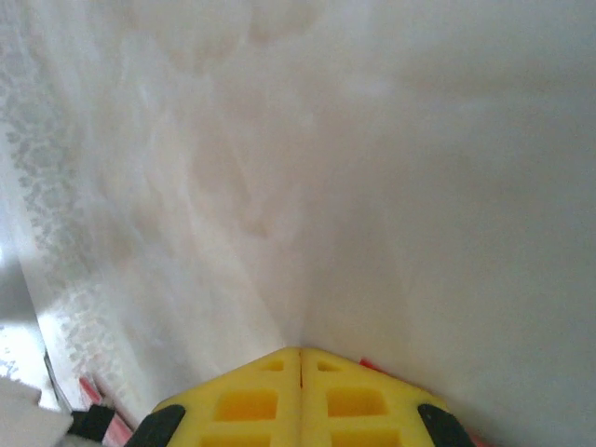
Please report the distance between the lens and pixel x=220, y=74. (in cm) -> 8.7 cm, roughly.
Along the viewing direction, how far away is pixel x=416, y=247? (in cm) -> That's 6.3 cm.
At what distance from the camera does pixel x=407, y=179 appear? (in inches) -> Somewhere near 2.4 in.
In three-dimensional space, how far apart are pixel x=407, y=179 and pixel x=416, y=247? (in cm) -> Somewhere around 1.2 cm.
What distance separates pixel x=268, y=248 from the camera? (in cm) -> About 9.2 cm.
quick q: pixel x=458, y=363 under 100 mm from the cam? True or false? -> true
